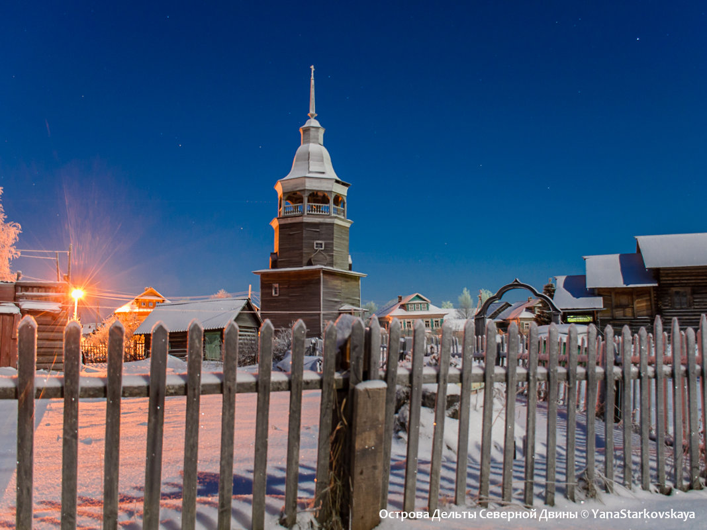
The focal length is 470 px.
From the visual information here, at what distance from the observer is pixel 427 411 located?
281 inches

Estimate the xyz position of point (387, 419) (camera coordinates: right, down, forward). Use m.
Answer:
(0.25, 1.15, 3.49)

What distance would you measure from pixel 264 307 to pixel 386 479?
32.0m

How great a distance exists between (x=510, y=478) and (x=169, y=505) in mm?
2764

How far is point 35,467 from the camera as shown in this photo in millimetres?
4820

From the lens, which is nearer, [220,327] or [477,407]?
[477,407]

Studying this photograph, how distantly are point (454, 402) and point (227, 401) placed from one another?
473 cm

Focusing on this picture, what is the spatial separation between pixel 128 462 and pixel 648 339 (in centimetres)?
620

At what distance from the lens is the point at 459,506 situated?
375 centimetres

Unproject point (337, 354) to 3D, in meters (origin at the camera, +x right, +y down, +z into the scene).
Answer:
(-0.12, 0.68, 3.52)

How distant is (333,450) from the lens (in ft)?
11.1

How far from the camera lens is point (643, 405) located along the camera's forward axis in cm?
471

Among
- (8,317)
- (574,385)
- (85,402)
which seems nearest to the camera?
(574,385)

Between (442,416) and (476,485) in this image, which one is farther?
(476,485)

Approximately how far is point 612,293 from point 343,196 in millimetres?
20649

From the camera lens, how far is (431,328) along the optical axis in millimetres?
66750

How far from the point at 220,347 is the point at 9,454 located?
86.6ft

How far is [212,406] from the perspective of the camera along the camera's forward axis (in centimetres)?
969

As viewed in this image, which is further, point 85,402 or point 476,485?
point 85,402

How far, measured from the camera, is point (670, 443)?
6508mm

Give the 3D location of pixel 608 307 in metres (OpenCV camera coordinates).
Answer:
(17.75, 2.95, 32.59)

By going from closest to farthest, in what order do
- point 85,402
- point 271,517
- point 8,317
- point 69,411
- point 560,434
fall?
point 69,411, point 271,517, point 560,434, point 85,402, point 8,317

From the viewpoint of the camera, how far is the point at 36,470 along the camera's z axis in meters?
4.72
